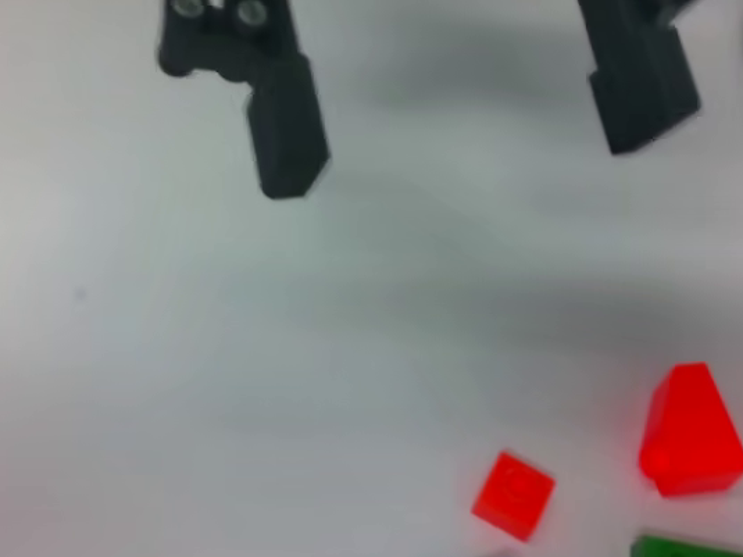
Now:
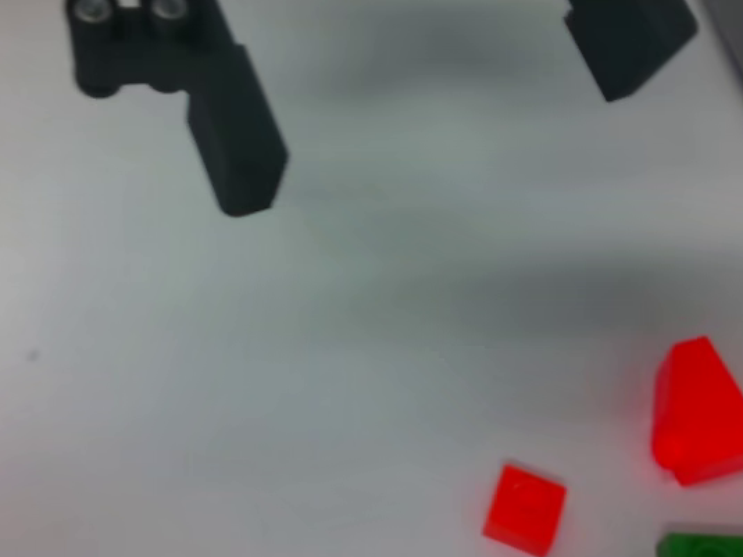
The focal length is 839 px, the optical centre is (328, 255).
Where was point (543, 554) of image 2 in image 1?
[525, 538]
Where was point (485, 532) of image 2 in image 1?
[474, 511]
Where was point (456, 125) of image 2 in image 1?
[494, 145]
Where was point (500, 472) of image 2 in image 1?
[496, 459]
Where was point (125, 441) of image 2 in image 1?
[155, 387]
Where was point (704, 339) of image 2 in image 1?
[703, 365]
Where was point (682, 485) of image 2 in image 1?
[662, 495]
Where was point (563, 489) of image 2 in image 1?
[552, 482]
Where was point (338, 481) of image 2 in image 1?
[344, 448]
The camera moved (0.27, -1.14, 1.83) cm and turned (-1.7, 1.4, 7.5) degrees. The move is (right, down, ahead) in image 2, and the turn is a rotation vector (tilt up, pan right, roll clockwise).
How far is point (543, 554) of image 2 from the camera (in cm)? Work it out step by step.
Match in image 1: (525, 538)
Lens distortion: small
Corrected for the turn = (525, 538) rotated by (1.7, -1.4, -7.5) degrees = (535, 483)
Disparity in y = 483 - 554 = -71 px
Pixels from centre = 483 - 255 = 228 px
Depth = (focal length × move down - pixels from centre × move ahead) / disparity = (839 × (-1.14) - 228 × 1.83) / (-71) = (-956.46 - 417.24) / (-71) = -1373.7 / (-71) = 19.3 cm
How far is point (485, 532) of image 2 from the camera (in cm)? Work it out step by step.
Match in image 1: (474, 511)
Lens distortion: small
Corrected for the turn = (474, 511) rotated by (1.7, -1.4, -7.5) degrees = (482, 463)
Disparity in y = 463 - 532 = -69 px
Pixels from centre = 463 - 255 = 208 px
Depth = (focal length × move down - pixels from centre × move ahead) / disparity = (839 × (-1.14) - 208 × 1.83) / (-69) = (-956.46 - 380.64) / (-69) = -1337.1 / (-69) = 19.4 cm
